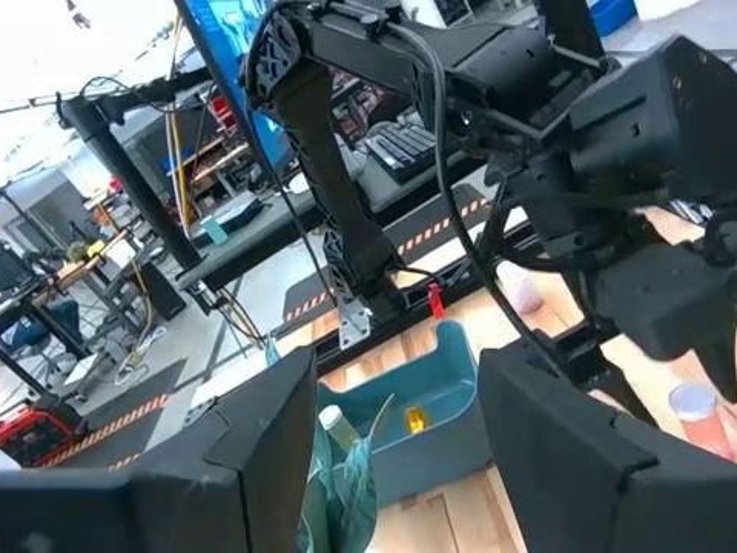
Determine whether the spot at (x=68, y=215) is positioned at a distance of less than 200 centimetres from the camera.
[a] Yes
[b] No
b
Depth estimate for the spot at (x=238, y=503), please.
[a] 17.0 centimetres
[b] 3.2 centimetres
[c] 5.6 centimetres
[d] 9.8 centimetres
c
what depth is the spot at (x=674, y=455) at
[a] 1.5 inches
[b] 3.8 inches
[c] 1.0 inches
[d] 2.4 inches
d
